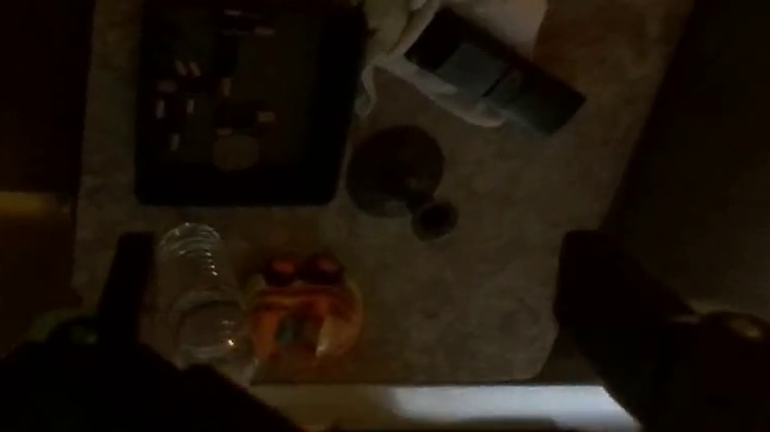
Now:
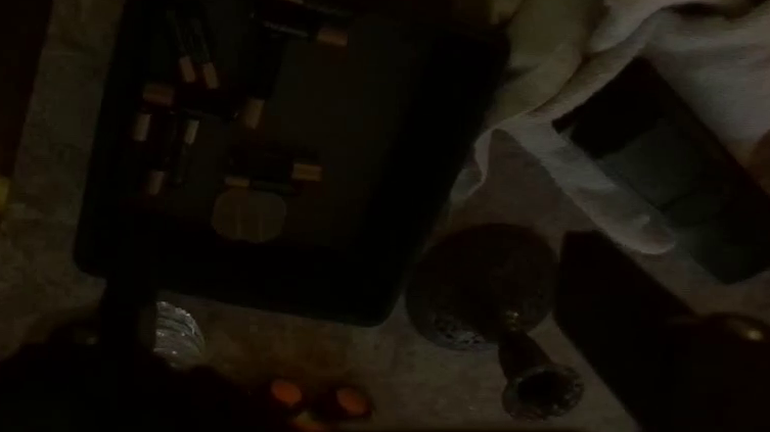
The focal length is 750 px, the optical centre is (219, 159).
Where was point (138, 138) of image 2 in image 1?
[159, 116]
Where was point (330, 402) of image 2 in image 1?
[314, 267]
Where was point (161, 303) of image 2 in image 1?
[190, 223]
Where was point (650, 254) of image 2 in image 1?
[492, 127]
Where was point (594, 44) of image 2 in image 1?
[412, 6]
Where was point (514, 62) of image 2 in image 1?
[370, 25]
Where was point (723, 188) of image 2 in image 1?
[518, 74]
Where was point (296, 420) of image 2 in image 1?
[293, 284]
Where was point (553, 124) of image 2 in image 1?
[405, 56]
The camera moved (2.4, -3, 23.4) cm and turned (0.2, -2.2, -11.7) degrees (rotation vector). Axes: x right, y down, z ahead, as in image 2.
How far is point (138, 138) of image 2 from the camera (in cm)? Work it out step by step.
Match in image 1: (159, 116)
Lens distortion: small
Without the rotation = (159, 116) rotated by (-0.2, 2.2, 11.7) degrees = (197, 110)
Disparity in x = 197 - 138 = 59 px
Pixels from centre = 197 - 219 = -22 px
Depth = (focal length * move right - pixels from centre * move ahead) / disparity = (750 * 2.4 - (-22) * 23.4) / 59 = (1800 - (-514.8)) / 59 = 2314.8 / 59 = 39.2 cm
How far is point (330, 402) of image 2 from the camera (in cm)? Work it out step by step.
Match in image 1: (314, 267)
Lens distortion: small
Without the rotation = (314, 267) rotated by (-0.2, 2.2, 11.7) degrees = (319, 290)
Disparity in y = 290 - 402 = -112 px
Pixels from centre = 290 - 159 = 131 px
Depth = (focal length * move down - pixels from centre * move ahead) / disparity = (750 * (-3) - 131 * 23.4) / (-112) = (-2250 - 3065.4) / (-112) = -5315.4 / (-112) = 47.5 cm
